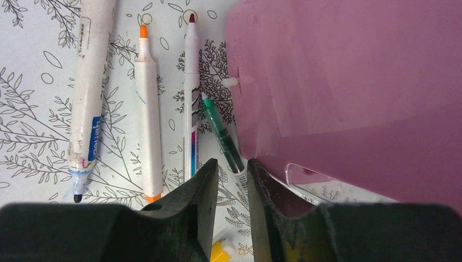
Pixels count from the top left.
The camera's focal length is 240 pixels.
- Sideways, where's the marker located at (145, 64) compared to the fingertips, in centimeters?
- Around 5.1 centimeters left.
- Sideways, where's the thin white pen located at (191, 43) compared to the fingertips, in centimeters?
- Around 2.5 centimeters left.
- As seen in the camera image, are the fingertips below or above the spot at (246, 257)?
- In the camera image, the fingertips are above the spot at (246, 257).
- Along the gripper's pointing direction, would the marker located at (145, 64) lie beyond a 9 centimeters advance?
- no
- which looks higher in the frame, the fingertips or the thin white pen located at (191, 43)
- In the frame, the thin white pen located at (191, 43) appears higher than the fingertips.
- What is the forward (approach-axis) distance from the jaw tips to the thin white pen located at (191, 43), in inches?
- About 2.0 inches, forward only.
